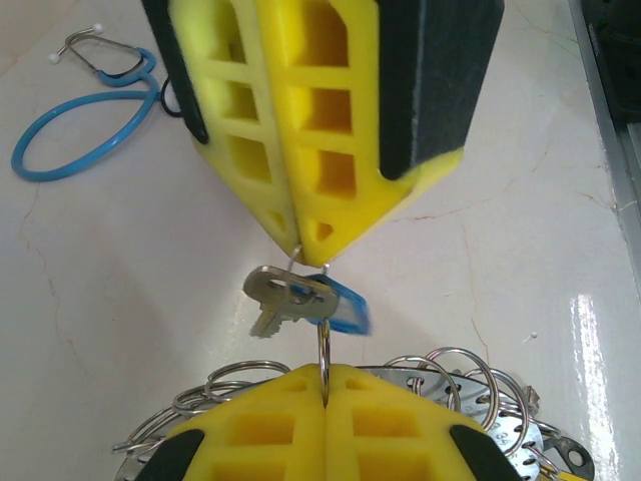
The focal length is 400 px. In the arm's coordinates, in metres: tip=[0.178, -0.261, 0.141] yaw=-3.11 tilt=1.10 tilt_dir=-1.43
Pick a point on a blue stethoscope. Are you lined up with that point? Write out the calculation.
Blue stethoscope: pixel (85, 130)
Going straight down, the gripper lands at: (382, 460)
Offset right in the picture ≈ -0.287 m
Offset up in the picture ≈ 0.319 m
Picture right, in the arm's axes = (cos(yaw), sin(yaw)) = (cos(-3.11), sin(-3.11)) = (-1.000, -0.032)
Picture up, in the arm's axes = (-sin(yaw), cos(yaw)) = (0.032, -1.000)
Move = offset right · picture right + offset up · picture up = -0.287 · (-1.000, -0.032) + 0.319 · (0.032, -1.000) = (0.297, -0.310) m
Goal = tip + move = (0.178, -0.261) + (0.297, -0.310) = (0.475, -0.571) m
Length of the move = √(0.297² + (-0.310)²) = 0.429 m
Lined up (within 0.02 m)? 0.429 ≥ 0.02, so no
